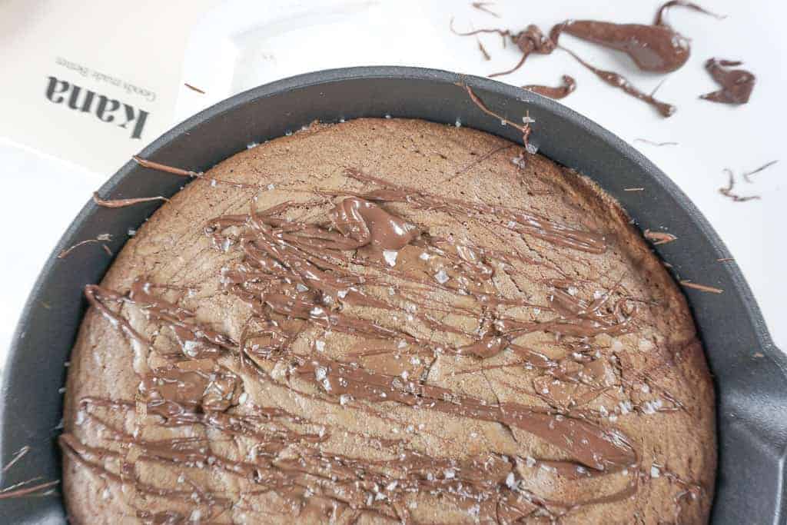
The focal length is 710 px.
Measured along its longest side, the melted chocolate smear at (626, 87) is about 5cm.
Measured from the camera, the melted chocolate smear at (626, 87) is 26cm away.
